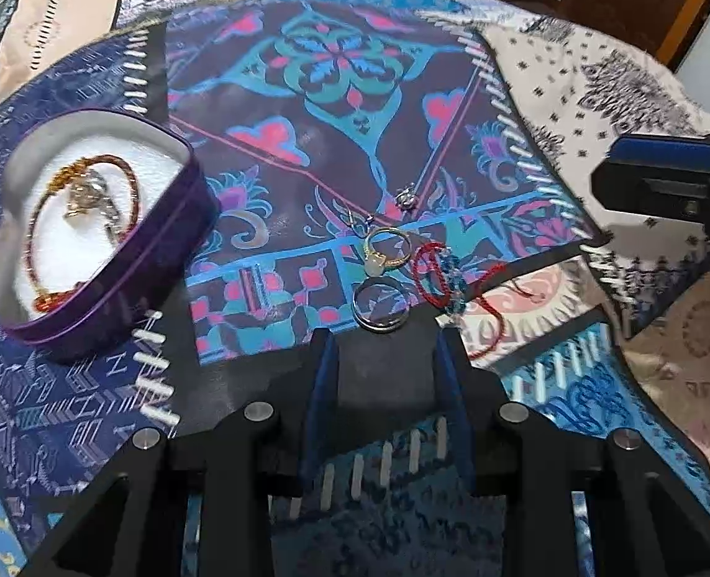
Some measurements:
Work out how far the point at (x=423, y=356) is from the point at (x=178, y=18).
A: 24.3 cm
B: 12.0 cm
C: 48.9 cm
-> A
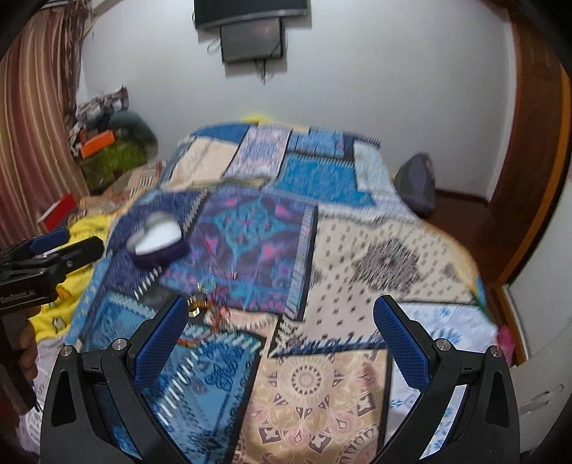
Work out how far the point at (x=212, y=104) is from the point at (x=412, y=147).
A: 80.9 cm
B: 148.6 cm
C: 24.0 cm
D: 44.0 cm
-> B
